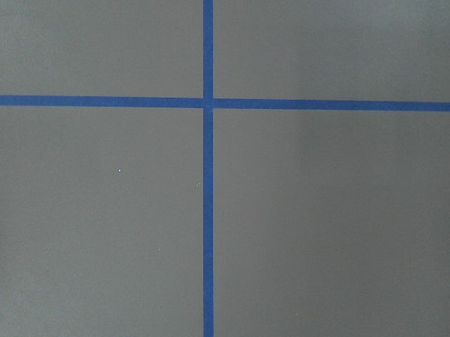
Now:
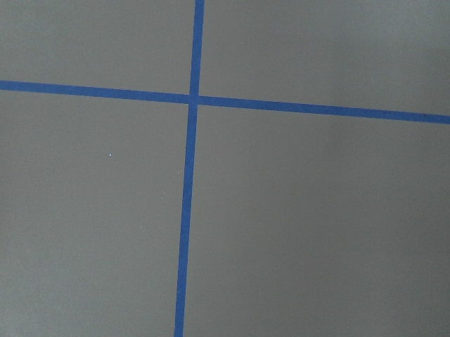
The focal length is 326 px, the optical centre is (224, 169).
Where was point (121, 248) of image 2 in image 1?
[135, 324]
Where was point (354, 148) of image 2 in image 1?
[372, 182]
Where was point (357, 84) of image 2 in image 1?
[364, 115]
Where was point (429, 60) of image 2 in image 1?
[434, 81]
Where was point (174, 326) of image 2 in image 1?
out of view
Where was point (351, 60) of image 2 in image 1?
[354, 90]
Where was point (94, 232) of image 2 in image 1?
[103, 309]
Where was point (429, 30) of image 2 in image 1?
[429, 51]
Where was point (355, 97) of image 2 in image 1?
[364, 128]
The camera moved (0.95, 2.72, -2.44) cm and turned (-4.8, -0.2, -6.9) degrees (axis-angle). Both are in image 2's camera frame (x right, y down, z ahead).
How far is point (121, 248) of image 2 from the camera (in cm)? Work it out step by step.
In image 1: (135, 324)
Lens distortion: small
With the camera's turn undone = (135, 324) rotated by (4.8, 0.2, 6.9) degrees = (123, 281)
Disparity in y = 281 - 248 = 33 px
Pixels from centre = 281 - 169 = 112 px
Depth = (focal length * move down - pixels from centre * move ahead) / disparity = (326 * 2.72 - 112 * (-2.44)) / 33 = (886.72 - (-273.28)) / 33 = 1160 / 33 = 35.2 cm
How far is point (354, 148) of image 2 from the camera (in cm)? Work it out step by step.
In image 1: (372, 182)
Lens distortion: small
With the camera's turn undone = (372, 182) rotated by (4.8, 0.2, 6.9) degrees = (372, 172)
Disparity in y = 172 - 148 = 24 px
Pixels from centre = 172 - 169 = 3 px
Depth = (focal length * move down - pixels from centre * move ahead) / disparity = (326 * 2.72 - 3 * (-2.44)) / 24 = (886.72 - (-7.32)) / 24 = 894.04 / 24 = 37.3 cm
